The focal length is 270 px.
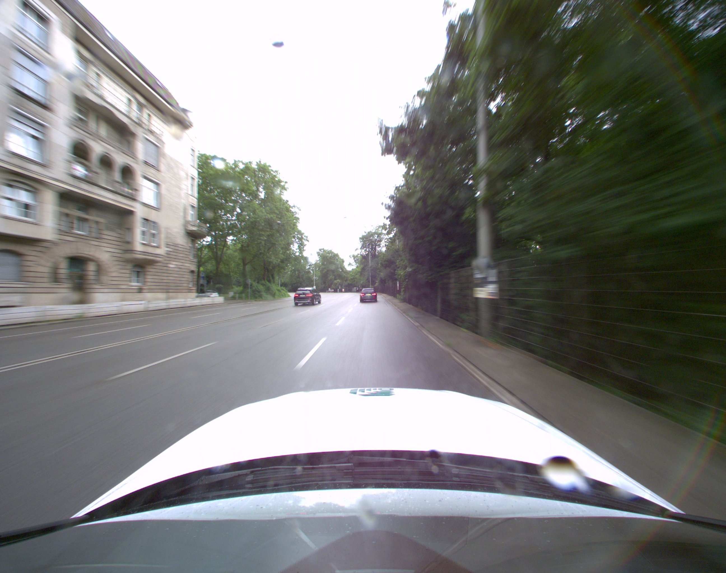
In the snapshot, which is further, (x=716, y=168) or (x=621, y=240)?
(x=621, y=240)

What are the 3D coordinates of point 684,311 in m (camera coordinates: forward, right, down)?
(3.25, 3.78, 0.31)

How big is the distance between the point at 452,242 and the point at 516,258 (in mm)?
2539

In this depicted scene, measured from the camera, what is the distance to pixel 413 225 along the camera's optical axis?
10.8 m

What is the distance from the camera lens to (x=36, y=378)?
487cm

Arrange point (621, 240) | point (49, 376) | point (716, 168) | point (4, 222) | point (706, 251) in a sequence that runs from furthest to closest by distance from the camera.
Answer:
point (4, 222) > point (49, 376) > point (621, 240) > point (706, 251) > point (716, 168)

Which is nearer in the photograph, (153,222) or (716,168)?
(716,168)

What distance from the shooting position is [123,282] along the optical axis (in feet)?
69.8

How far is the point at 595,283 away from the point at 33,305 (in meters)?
25.7

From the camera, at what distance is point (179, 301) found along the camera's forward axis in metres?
23.8

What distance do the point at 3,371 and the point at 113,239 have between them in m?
20.0

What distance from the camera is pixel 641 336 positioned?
12.9ft

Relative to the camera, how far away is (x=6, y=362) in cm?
596

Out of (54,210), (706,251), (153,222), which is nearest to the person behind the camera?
(706,251)

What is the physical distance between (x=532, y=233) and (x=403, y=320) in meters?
7.89

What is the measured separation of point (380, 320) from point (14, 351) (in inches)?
441

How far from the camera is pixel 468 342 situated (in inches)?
257

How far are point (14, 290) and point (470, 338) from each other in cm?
2324

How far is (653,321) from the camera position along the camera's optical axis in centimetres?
383

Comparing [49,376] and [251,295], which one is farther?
[251,295]

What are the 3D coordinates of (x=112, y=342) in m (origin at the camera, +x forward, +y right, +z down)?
(8.00, -7.53, 1.69)

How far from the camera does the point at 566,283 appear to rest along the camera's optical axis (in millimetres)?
5019

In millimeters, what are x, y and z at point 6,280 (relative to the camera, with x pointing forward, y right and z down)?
(14649, -19514, -241)
